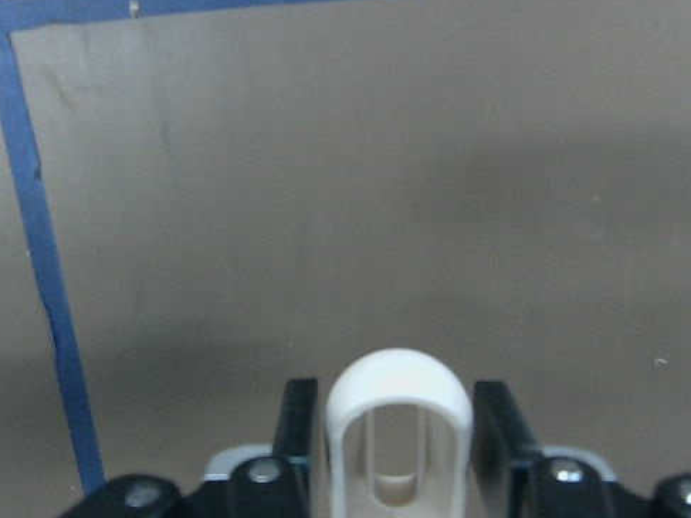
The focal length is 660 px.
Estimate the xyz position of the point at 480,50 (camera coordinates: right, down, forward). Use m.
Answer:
(0.042, -0.064, 0.203)

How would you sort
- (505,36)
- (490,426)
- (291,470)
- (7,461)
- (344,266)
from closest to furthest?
(291,470) < (490,426) < (505,36) < (344,266) < (7,461)

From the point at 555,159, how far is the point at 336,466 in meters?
0.125

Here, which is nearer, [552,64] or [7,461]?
[552,64]

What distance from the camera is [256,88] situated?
20.8 centimetres

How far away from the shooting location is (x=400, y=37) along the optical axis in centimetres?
20.3

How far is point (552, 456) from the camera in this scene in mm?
109

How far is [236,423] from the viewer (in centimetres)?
24.0

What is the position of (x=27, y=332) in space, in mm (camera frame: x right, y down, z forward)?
(-113, 26, 233)

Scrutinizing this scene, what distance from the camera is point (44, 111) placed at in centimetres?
21.2

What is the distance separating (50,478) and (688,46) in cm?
26.8

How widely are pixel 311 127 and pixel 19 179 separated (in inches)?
3.90

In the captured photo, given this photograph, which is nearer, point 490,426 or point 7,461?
point 490,426

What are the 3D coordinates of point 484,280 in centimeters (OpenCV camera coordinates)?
(4.7, 0.7, 22.2)

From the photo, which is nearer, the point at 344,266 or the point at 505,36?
the point at 505,36

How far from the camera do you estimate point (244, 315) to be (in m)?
0.228

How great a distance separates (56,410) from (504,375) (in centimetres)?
16.4

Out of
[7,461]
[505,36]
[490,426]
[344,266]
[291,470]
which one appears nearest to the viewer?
[291,470]

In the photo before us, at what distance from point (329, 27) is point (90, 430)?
0.167 metres

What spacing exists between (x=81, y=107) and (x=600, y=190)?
0.557 ft

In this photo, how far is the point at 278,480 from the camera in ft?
0.329

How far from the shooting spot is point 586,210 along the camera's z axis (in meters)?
0.215

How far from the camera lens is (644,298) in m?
0.222
